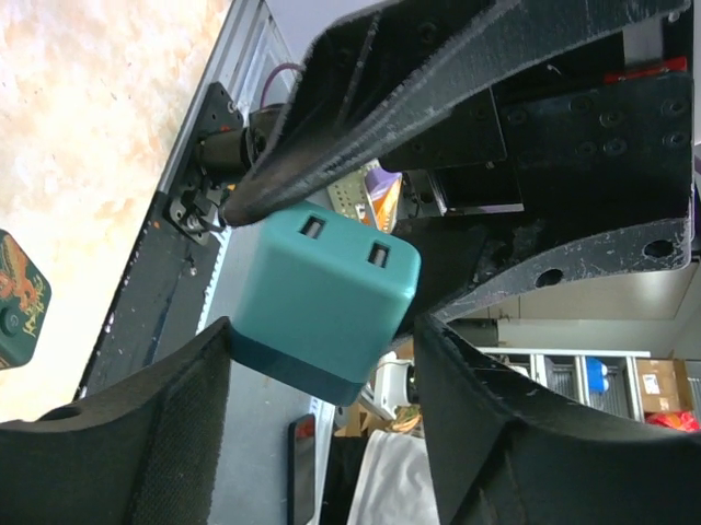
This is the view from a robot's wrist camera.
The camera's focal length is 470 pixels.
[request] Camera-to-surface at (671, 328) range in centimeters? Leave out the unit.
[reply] 392.1
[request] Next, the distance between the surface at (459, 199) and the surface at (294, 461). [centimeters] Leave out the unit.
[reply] 62.0
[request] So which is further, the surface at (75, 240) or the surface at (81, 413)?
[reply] surface at (75, 240)
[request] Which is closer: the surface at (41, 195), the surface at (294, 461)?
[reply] surface at (41, 195)
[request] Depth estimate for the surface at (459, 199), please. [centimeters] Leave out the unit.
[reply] 20.2
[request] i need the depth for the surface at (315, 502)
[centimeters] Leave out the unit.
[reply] 78.9
